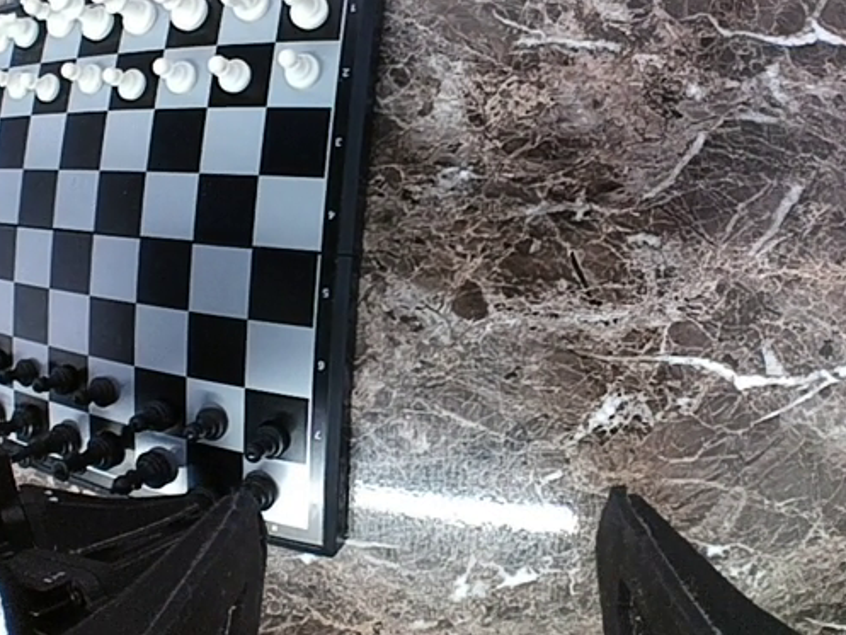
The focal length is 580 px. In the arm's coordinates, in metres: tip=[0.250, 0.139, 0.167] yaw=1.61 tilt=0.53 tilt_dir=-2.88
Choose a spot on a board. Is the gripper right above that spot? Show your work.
Board: at (162, 240)
Where the gripper would land: (478, 376)
Error right in the picture ≈ -0.148 m
Error up in the picture ≈ 0.061 m
Picture right, in the arm's axes = (cos(yaw), sin(yaw)) = (cos(1.61), sin(1.61)) = (-0.039, 0.999)
Picture up, in the arm's axes = (-sin(yaw), cos(yaw)) = (-0.999, -0.039)
Move = error right × picture right + error up × picture up = -0.148 × (-0.039, 0.999) + 0.061 × (-0.999, -0.039) = (-0.055, -0.150) m
New position = tip + move = (0.250, 0.139) + (-0.055, -0.150) = (0.195, -0.011) m
Length of the move = √((-0.055)² + (-0.150)²) = 0.160 m
Lined up (within 0.02 m)? 0.160 ≥ 0.02, so no
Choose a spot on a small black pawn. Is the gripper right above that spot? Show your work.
Small black pawn: at (155, 470)
Where the gripper would land: (478, 376)
Error right in the picture ≈ -0.153 m
Error up in the picture ≈ -0.051 m
Picture right, in the arm's axes = (cos(yaw), sin(yaw)) = (cos(1.61), sin(1.61)) = (-0.039, 0.999)
Picture up, in the arm's axes = (-sin(yaw), cos(yaw)) = (-0.999, -0.039)
Move = error right × picture right + error up × picture up = -0.153 × (-0.039, 0.999) + (-0.051) × (-0.999, -0.039) = (0.057, -0.151) m
New position = tip + move = (0.250, 0.139) + (0.057, -0.151) = (0.307, -0.012) m
Length of the move = √(0.057² + (-0.151)²) = 0.161 m
Lined up (within 0.02 m)? 0.161 ≥ 0.02, so no
